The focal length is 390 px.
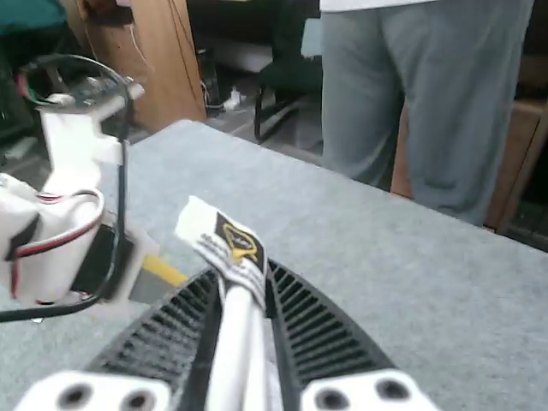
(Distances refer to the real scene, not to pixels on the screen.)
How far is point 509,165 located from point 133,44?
60.88 inches

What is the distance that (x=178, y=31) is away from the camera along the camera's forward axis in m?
1.818

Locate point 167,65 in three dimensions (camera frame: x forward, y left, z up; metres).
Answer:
(1.840, 0.483, 0.642)

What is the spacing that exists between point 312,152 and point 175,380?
5.528ft

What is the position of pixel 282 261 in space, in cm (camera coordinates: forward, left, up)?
(46.5, -1.5, -7.3)

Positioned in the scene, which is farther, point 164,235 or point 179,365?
point 164,235

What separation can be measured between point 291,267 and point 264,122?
1.555 m

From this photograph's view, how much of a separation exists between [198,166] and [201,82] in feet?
4.949

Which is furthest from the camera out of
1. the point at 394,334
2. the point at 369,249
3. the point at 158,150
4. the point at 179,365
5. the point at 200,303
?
the point at 158,150

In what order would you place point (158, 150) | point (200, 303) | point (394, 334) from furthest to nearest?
1. point (158, 150)
2. point (394, 334)
3. point (200, 303)

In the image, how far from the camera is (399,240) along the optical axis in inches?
18.84

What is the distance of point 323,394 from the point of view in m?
0.076

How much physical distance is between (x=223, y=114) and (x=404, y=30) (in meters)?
1.612

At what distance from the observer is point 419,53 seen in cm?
56.2

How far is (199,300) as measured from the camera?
10.9 centimetres

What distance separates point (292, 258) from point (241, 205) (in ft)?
0.406

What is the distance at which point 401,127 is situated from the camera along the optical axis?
0.735 m

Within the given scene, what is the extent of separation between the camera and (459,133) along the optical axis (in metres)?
0.614

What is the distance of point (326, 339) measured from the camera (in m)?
0.095

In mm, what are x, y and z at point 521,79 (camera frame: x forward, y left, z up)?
(913, -592, 287)

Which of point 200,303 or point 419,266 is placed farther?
point 419,266

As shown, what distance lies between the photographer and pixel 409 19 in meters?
0.539

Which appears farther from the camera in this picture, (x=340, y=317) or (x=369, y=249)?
(x=369, y=249)
